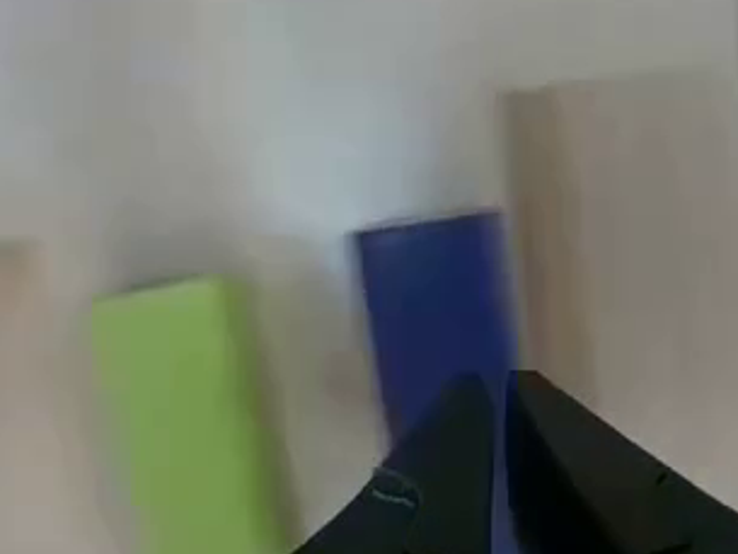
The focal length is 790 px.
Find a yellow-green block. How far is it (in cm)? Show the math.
Position in the image: (182, 417)
Endpoints: (113, 446), (267, 414)
Size in the image = sqrt((267 - 113)**2 + (446 - 414)**2) = 157 px
Actual size ~ 2.7 cm
Depth = focal length * actual size / size in the image = 790 * 2.7 / 157 = 13.6 cm
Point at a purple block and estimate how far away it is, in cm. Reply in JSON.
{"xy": [439, 296], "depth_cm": 13.9}
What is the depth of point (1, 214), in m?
0.145
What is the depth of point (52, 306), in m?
0.147
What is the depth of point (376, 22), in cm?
13.8
